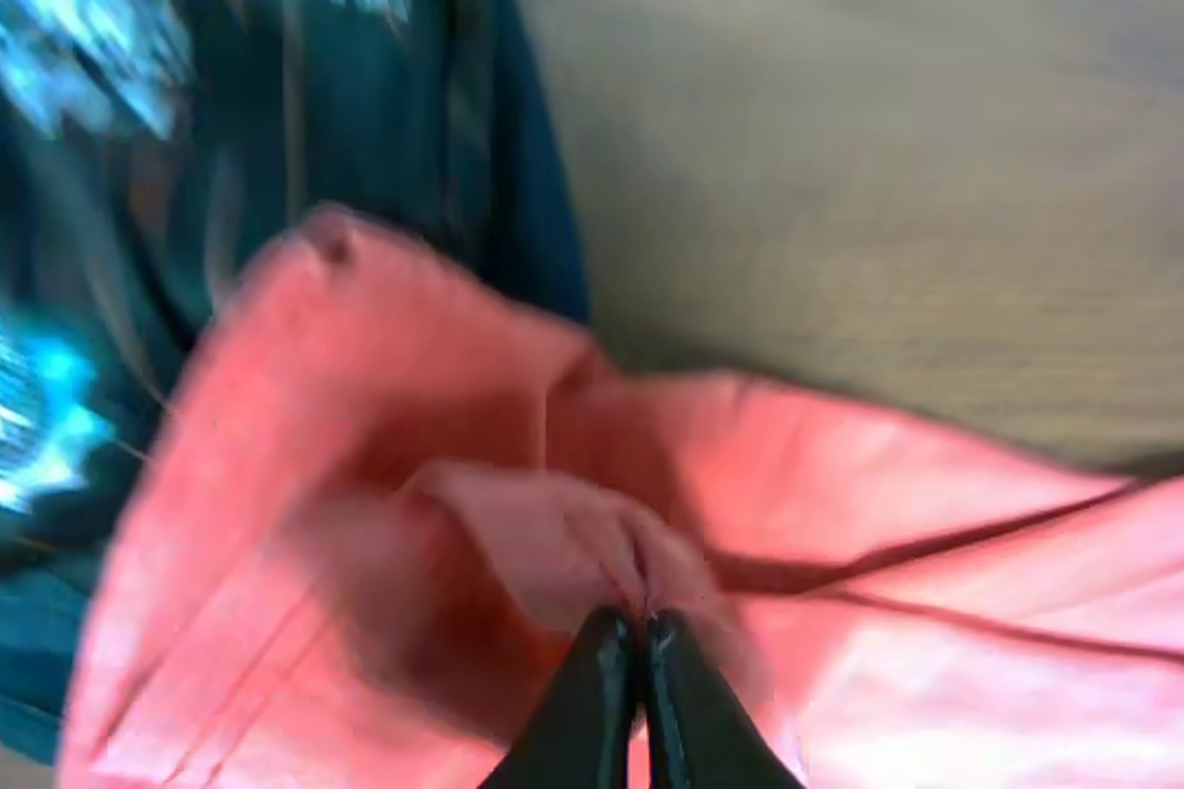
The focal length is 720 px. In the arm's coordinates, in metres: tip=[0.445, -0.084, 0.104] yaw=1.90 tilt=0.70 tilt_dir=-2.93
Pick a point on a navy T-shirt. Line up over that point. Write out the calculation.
Navy T-shirt: at (64, 329)
Going straight down, the gripper lands at: (593, 603)
Offset right in the image ≈ -0.092 m
Offset up in the image ≈ 0.046 m
Image right, in the arm's axes = (cos(yaw), sin(yaw)) = (cos(1.90), sin(1.90)) = (-0.323, 0.946)
Image up, in the arm's axes = (-sin(yaw), cos(yaw)) = (-0.946, -0.323)
Move = offset right × image right + offset up × image up = -0.092 × (-0.323, 0.946) + 0.046 × (-0.946, -0.323) = (-0.014, -0.102) m
New position = tip + move = (0.445, -0.084) + (-0.014, -0.102) = (0.431, -0.186) m
Length of the move = √((-0.014)² + (-0.102)²) = 0.103 m
Lined up already (within 0.02 m)? 0.103 ≥ 0.02, so no
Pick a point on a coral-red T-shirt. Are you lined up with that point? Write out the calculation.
Coral-red T-shirt: at (985, 614)
Going straight down, the gripper lands at: (593, 603)
Offset right in the image ≈ 0.105 m
Offset up in the image ≈ -0.002 m
Image right, in the arm's axes = (cos(yaw), sin(yaw)) = (cos(1.90), sin(1.90)) = (-0.323, 0.946)
Image up, in the arm's axes = (-sin(yaw), cos(yaw)) = (-0.946, -0.323)
Move = offset right × image right + offset up × image up = 0.105 × (-0.323, 0.946) + (-0.002) × (-0.946, -0.323) = (-0.032, 0.100) m
New position = tip + move = (0.445, -0.084) + (-0.032, 0.100) = (0.413, 0.016) m
Length of the move = √((-0.032)² + 0.100²) = 0.105 m
Lined up (within 0.02 m)? 0.105 ≥ 0.02, so no
